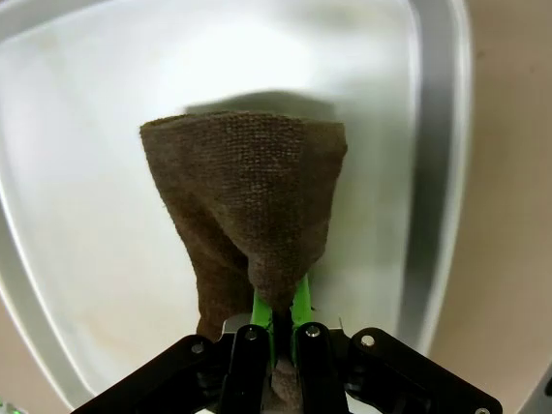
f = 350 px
Determine the physical width of the brown cloth. Answer in metres.
Answer:
about 0.065 m
Estimate the camera's range to the brown cloth. Answer in metres.
Answer:
about 0.109 m
